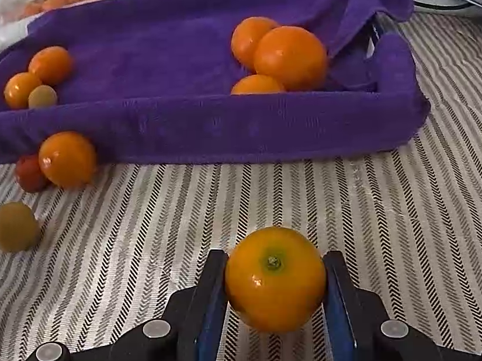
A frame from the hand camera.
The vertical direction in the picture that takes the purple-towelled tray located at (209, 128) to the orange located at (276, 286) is down.
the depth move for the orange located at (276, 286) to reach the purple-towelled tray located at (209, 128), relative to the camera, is farther
